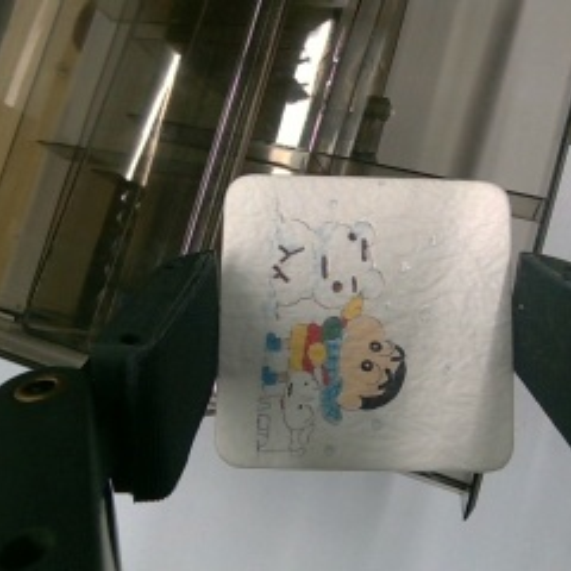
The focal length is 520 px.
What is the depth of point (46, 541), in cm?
4.7
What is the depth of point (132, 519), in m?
0.233
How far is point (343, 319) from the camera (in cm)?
10.0
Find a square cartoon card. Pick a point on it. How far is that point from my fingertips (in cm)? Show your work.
Where the fingertips would meet: at (380, 315), depth ≈ 11.2 cm
Square cartoon card: at (365, 374), depth ≈ 9.9 cm
Ahead = object depth − fingertip depth = 9.9 − 11.2 = -1.3 cm
Right of the fingertips ≈ -0.4 cm
Down from the fingertips ≈ 1.1 cm
Straight-line distance = √(ahead² + right² + down²) = √((-1.3)² + (-0.4)² + 1.1²) = 1.7 cm
